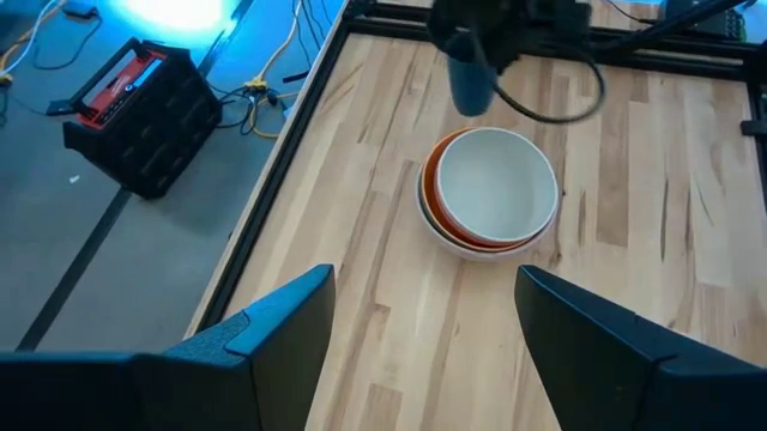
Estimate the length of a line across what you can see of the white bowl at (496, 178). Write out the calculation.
Physical size: about 14.9 cm
Opposite edges: (438, 186), (557, 186)
Apparent size = 557 - 438 = 119 px
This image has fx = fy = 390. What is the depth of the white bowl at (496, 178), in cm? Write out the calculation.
Distance from the camera = focal length * physical size / apparent size = 390 * 14.9 / 119 = 48.8 cm
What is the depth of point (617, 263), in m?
0.553
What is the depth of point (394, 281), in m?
0.562
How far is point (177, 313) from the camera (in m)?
1.446
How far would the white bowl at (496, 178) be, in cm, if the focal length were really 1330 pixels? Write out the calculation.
Distance from the camera = focal length * physical size / apparent size = 1330 * 14.9 / 119 = 166.5 cm
